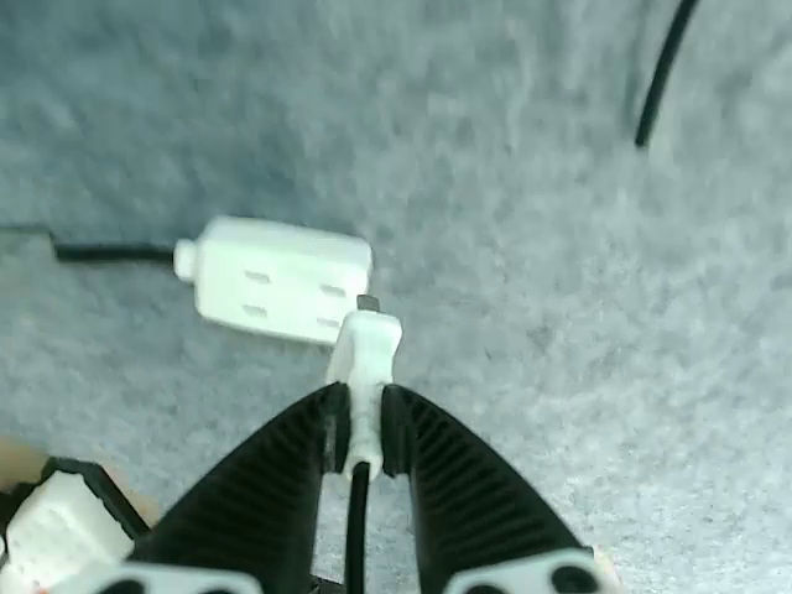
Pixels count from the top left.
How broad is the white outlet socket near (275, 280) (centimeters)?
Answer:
3.3 cm.
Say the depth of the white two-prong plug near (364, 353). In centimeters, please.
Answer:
13.9 cm.
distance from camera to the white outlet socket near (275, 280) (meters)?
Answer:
0.160 m.
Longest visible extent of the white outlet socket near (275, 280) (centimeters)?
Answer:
5.5 cm.
